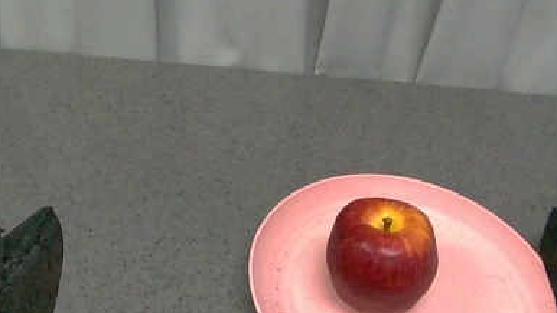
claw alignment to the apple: 8.2 centimeters to the right, 20.0 centimeters down
